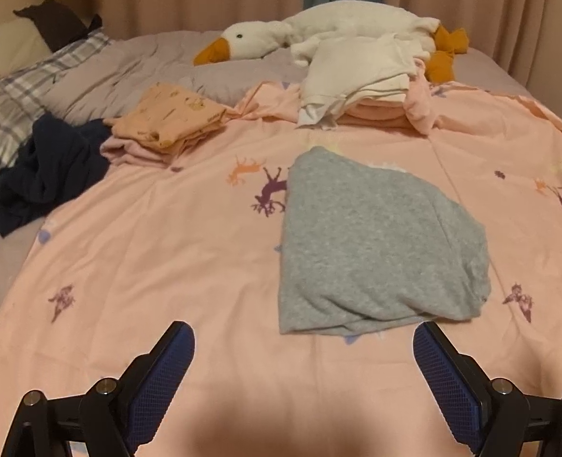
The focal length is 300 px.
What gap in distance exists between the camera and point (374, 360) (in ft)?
0.84

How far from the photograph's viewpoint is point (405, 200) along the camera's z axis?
349 millimetres

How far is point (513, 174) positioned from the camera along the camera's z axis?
0.47 m

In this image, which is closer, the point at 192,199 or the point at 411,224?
the point at 411,224

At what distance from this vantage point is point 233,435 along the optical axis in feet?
0.70

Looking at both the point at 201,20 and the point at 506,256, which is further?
the point at 201,20

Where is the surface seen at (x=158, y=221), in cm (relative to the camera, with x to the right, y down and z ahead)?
(-17.8, -1.2, 40.8)

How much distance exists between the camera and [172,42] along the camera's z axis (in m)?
1.00

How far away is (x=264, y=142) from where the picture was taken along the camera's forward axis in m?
0.53

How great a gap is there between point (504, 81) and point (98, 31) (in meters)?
1.70

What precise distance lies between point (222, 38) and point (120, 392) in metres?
0.94

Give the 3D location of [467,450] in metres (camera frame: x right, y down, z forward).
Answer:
(0.167, 0.204, 0.176)

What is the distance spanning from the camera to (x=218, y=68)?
690mm

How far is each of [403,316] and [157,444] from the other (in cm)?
27.2

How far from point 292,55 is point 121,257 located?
75.8 cm

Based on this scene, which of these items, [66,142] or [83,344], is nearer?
[83,344]

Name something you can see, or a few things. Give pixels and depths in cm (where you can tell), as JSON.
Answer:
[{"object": "plush goose", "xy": [337, 32]}, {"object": "pink bedspread", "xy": [163, 250], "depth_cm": 37.0}, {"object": "grey garment", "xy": [370, 240], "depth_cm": 31.4}, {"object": "folded orange garment", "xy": [167, 119], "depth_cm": 49.5}]

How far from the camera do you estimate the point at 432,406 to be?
0.706ft
